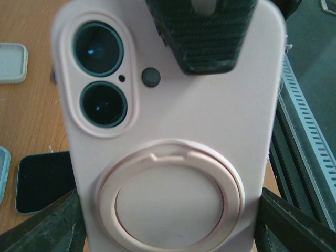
Lining up the fingers on the white case located at (11, 63) means moving them 24.9 centimeters to the left and 2.7 centimeters up.
The distance separating the black phone located at (44, 180) from the fingertips is 21.7 centimeters.
To be level with the white case located at (11, 63), the gripper must still advance 25.9 centimeters.
